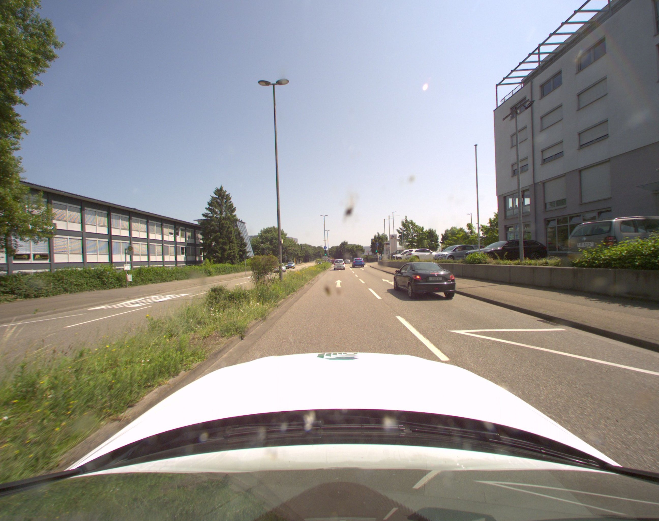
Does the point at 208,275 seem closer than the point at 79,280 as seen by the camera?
No

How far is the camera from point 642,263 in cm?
674

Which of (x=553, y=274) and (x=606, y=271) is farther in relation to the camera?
(x=553, y=274)

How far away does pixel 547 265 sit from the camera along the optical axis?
397 inches

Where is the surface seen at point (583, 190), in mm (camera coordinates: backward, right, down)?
(-19086, 19292, -5223)

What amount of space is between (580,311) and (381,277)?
535 inches

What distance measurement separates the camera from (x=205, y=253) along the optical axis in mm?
48922

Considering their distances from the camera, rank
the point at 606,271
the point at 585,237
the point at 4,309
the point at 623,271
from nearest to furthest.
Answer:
the point at 623,271 < the point at 606,271 < the point at 585,237 < the point at 4,309

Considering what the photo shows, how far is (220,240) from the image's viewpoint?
158 feet

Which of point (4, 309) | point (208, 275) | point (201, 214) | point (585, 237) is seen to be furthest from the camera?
point (201, 214)

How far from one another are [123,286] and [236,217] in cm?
3486

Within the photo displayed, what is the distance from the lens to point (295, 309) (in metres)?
7.67

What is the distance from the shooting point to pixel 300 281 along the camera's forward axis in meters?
12.3

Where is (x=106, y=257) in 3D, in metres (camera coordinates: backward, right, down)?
(-31.61, -29.12, -0.18)

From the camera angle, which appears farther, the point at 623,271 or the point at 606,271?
the point at 606,271

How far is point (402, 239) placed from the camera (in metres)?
52.9

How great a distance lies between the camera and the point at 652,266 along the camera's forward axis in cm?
650

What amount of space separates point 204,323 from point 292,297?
4.88 m

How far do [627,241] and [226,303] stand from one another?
1156 centimetres

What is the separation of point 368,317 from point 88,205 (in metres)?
38.6

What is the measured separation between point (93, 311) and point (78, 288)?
28.8 ft

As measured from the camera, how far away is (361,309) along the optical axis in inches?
298

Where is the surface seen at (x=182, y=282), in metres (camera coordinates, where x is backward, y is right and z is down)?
(-23.19, -14.30, 2.18)
